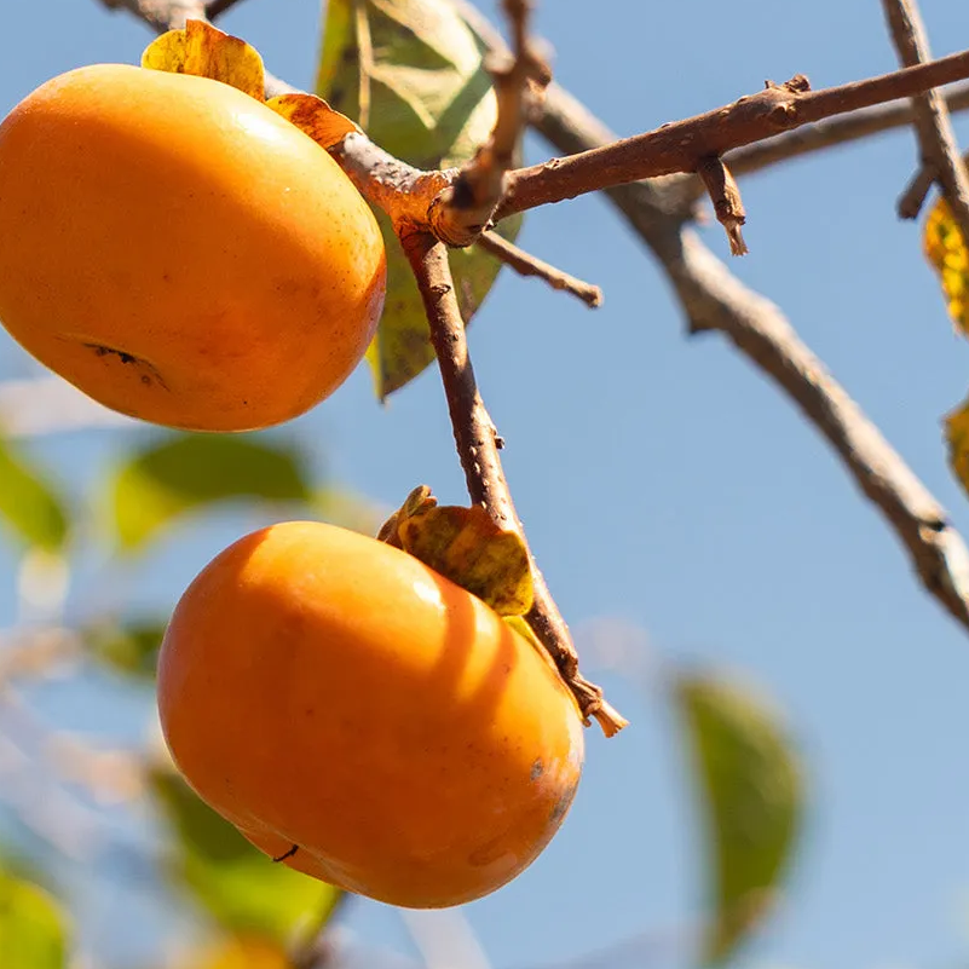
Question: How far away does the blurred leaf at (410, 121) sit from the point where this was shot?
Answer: Around 50.3cm.

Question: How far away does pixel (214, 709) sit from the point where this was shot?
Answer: Around 39.5cm.

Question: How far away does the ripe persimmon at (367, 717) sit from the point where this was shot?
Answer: Around 38.8cm.

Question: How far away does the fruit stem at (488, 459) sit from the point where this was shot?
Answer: Around 39.6cm.

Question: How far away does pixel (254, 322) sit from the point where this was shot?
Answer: Around 39.9cm.

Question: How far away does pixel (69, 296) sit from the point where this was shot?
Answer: Around 40.2cm.

